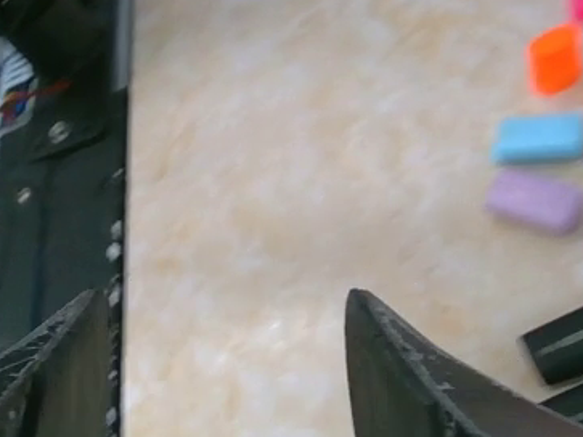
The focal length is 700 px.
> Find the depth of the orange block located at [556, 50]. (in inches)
13.5 in
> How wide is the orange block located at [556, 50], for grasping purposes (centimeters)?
2.6 cm
